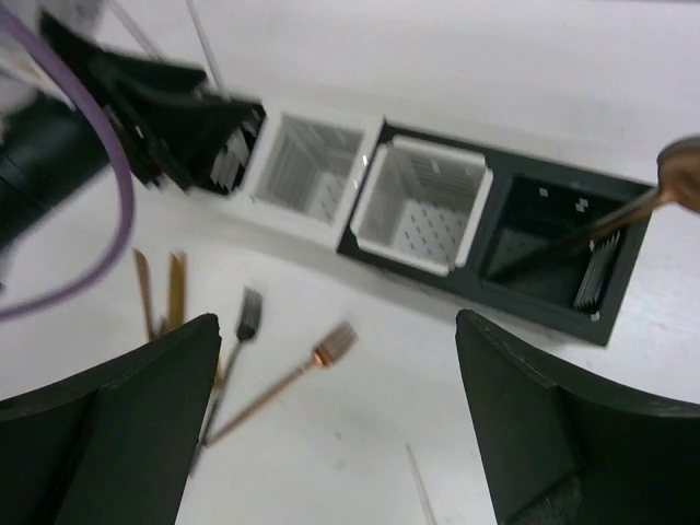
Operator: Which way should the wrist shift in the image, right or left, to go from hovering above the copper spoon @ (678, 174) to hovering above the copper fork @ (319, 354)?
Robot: left
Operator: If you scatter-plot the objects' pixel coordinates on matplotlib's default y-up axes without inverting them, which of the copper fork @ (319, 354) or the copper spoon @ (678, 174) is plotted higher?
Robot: the copper fork
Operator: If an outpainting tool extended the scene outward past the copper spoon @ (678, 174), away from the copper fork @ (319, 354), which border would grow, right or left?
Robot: right
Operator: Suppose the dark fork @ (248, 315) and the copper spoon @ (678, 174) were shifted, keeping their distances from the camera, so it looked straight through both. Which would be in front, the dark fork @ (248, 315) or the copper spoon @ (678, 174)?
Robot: the copper spoon
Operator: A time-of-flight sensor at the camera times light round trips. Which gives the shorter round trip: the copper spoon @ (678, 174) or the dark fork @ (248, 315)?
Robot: the copper spoon
